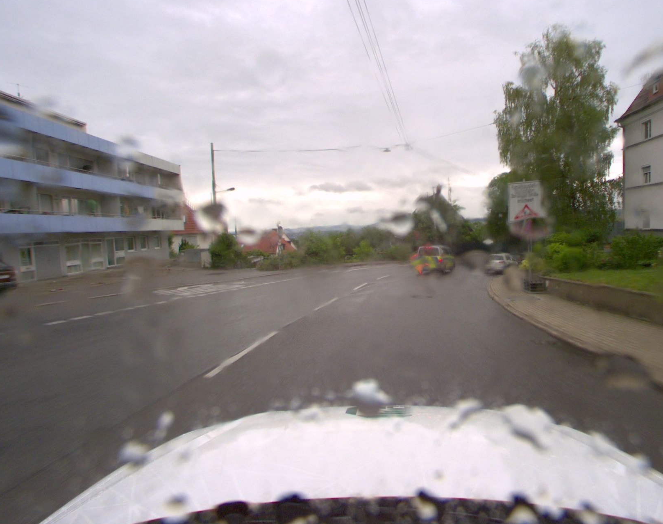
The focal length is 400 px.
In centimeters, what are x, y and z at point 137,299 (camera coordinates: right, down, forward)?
(-663, 128, 1471)

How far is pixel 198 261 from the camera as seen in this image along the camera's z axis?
38280 millimetres

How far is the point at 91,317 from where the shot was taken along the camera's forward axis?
1091cm

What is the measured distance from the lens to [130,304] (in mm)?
13254

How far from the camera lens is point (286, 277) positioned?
24.8m

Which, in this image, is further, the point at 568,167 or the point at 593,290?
the point at 568,167

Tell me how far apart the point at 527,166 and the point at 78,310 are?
2795cm

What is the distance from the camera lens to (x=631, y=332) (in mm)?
6253

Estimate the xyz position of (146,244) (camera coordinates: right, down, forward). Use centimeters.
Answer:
(-1661, -159, 3827)

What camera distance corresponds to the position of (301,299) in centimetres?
1389

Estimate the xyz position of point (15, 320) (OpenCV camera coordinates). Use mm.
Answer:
(-7642, 1403, 10675)

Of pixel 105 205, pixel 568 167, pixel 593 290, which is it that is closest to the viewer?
pixel 593 290

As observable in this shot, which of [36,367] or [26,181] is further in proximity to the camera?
[26,181]

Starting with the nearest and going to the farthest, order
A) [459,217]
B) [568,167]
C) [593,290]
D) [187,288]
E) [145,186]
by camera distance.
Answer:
[593,290] < [187,288] < [568,167] < [145,186] < [459,217]

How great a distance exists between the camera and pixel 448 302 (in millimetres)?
12644

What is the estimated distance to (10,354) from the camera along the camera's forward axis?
7.05m

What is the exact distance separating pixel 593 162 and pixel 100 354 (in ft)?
115

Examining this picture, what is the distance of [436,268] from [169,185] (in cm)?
2900

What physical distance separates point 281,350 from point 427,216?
44161 mm

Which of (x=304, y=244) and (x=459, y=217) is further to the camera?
(x=459, y=217)

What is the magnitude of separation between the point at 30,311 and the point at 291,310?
752 cm

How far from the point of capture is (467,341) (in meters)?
6.88

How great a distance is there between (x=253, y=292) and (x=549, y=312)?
1127cm
